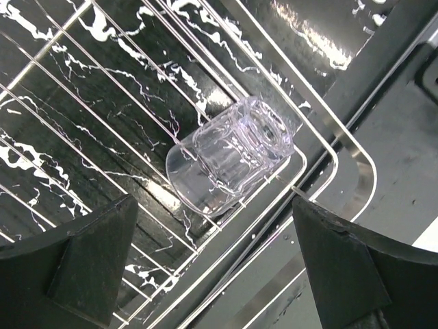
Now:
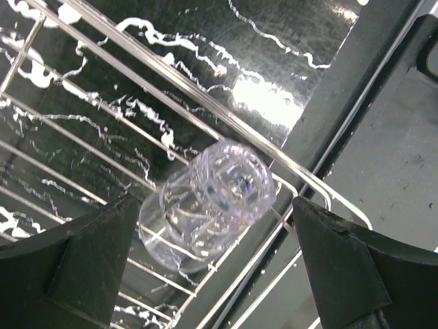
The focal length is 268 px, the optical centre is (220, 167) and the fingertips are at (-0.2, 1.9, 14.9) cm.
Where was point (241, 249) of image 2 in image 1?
[245, 214]
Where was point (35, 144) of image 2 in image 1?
[78, 91]
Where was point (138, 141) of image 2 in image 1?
[174, 104]
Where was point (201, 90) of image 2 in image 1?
[238, 68]
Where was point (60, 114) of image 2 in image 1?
[109, 67]
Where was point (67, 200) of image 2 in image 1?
[96, 148]
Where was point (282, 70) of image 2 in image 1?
[308, 64]
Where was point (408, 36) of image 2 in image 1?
[410, 57]
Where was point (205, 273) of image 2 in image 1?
[210, 234]
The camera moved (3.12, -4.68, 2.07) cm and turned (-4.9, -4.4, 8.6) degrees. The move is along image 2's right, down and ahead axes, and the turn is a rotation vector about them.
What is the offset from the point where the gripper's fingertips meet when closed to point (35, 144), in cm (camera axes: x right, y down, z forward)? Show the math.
Same point in image 1: (78, 91)
Lens distortion: small
Corrected for the turn = (78, 91) rotated by (4.9, 4.4, -8.6) degrees = (89, 90)
Parallax in x = 89 − 35 = 54 px
Pixels from centre = 89 − 220 = -131 px
Depth = (focal length × move right − pixels from centre × move ahead) ÷ parallax = (268 × 3.12 − (-131) × 2.07) ÷ 54 = (836.16 − (-271.17)) ÷ 54 = 1107.33 ÷ 54 = 20.5 cm
Right of the camera ≈ -14.3 cm
Down from the camera ≈ -1.8 cm
Offset = (right, down, depth) − fingertips = (-14.3, -1.8, 20.5) − (-0.2, 1.9, 14.9) = (-14.1, -3.7, 5.6) cm
If I closed now, would that point be between the fingertips? no
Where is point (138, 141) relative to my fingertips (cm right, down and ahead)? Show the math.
Same point in image 1: (174, 104)
Lens distortion: small
Corrected for the turn = (174, 104) rotated by (4.9, 4.4, -8.6) degrees = (183, 86)
Parallax in y = 86 − 141 = -55 px
Pixels from centre = 86 − 167 = -81 px
Depth = (focal length × move down − pixels from centre × move ahead) ÷ parallax = (268 × (-4.68) − (-81) × 2.07) ÷ (-55) = (-1254.24 − (-167.67)) ÷ (-55) = -1086.57 ÷ (-55) = 19.8 cm
Right of the camera = (x − centre x) × depth ÷ focal length = (138 − 220) × 19.8 ÷ 268 = -6.1 cm
Down from the camera = (y − centre y) × depth ÷ focal length = (141 − 167) × 19.8 ÷ 268 = -1.9 cm
Offset = (right, down, depth) − fingertips = (-6.1, -1.9, 19.8) − (-0.2, 1.9, 14.9) = (-5.9, -3.8, 4.9) cm
If I closed now, would that point be between the fingertips? no
